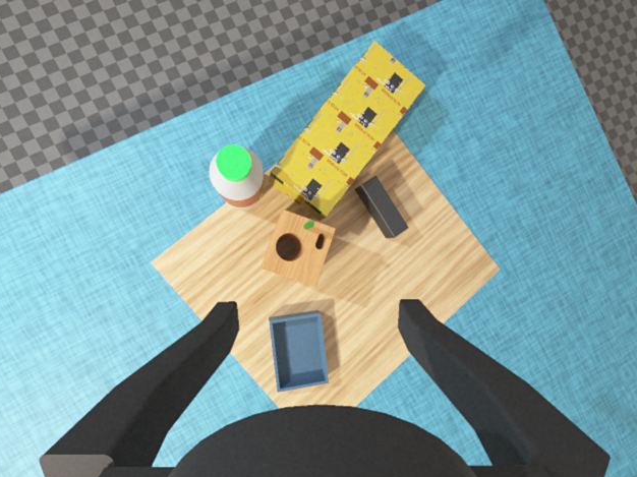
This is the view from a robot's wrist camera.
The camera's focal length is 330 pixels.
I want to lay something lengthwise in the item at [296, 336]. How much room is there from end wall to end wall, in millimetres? 79
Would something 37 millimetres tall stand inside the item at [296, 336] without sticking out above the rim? No
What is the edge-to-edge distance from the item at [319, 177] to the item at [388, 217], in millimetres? 12
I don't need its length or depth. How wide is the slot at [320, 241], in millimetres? 9
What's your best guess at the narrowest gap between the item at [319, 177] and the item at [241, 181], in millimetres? 9
